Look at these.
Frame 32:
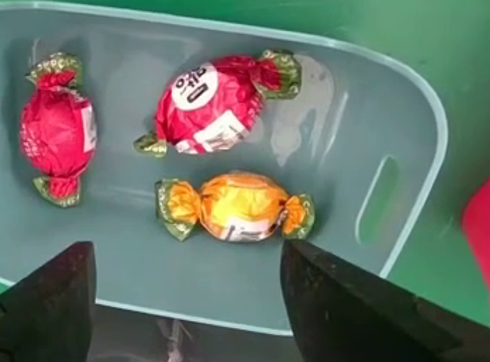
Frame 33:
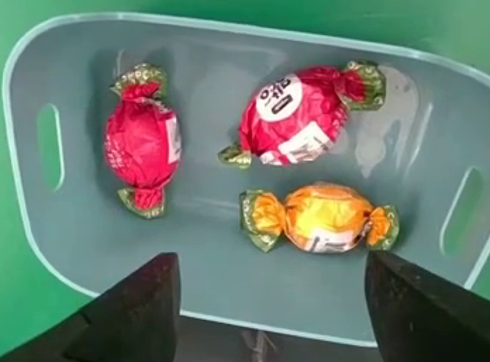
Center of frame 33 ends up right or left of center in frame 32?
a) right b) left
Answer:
b
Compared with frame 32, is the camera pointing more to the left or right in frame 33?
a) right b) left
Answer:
b
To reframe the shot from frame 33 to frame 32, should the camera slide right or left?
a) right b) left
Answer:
a
